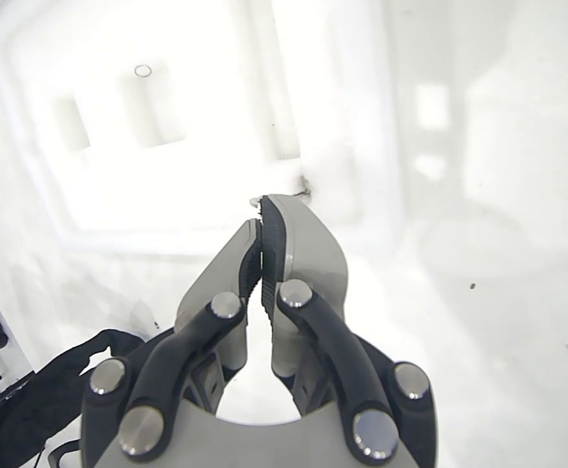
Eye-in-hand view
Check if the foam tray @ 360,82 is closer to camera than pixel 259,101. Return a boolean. true
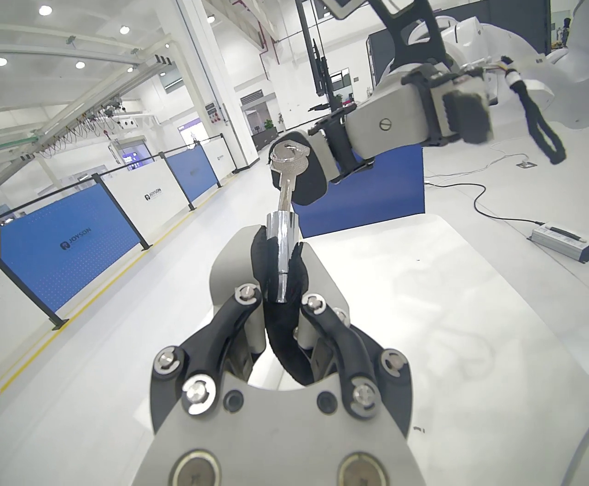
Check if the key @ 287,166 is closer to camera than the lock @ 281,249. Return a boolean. false
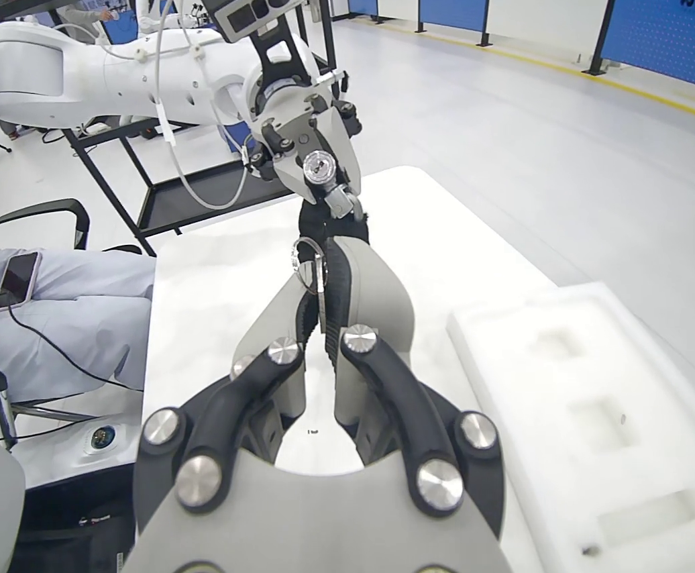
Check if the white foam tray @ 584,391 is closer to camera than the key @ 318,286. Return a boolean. false
